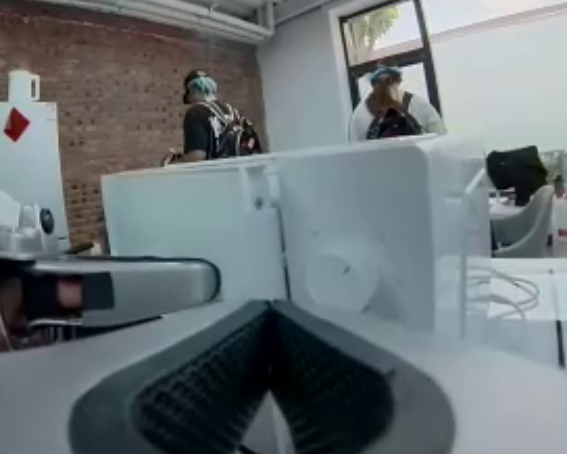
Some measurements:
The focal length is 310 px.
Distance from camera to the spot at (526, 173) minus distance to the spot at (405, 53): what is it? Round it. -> -0.7 m.
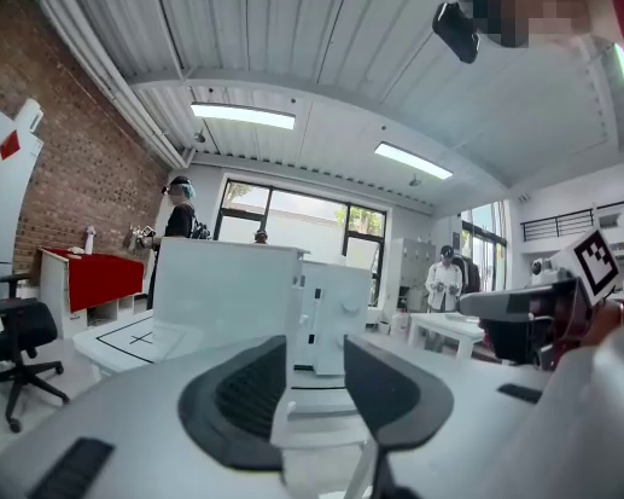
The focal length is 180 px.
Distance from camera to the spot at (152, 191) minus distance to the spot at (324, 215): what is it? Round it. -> -1.2 m.
